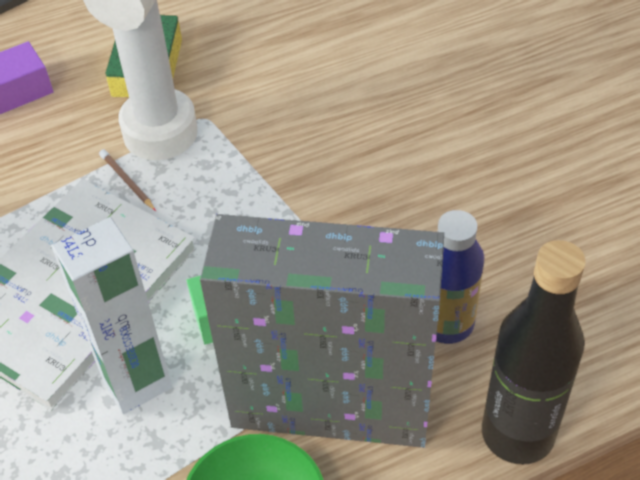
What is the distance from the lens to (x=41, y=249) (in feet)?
3.118

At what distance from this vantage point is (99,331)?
76.7 cm

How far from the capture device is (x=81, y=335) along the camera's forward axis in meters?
0.891

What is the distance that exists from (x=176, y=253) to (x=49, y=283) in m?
0.115

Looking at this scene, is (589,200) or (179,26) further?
(179,26)

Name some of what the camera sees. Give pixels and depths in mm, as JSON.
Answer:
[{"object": "pencil", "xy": [126, 179], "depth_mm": 1013}, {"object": "box", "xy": [324, 326], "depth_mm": 712}]

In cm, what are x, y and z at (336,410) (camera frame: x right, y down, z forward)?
(1.3, 13.2, 80.4)

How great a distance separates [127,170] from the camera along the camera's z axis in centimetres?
103.0

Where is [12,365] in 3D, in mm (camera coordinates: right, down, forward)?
(-258, 105, 875)

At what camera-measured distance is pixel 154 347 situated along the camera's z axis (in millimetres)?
820

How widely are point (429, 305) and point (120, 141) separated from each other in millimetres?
489

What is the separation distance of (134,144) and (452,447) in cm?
43.1

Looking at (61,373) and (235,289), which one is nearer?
(235,289)

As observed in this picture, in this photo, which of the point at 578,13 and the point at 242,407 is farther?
the point at 578,13

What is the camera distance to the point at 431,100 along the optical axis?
42.42 inches

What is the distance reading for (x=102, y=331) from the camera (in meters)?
0.769

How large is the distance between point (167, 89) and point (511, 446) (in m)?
0.461

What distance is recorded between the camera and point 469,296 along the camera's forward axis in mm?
845
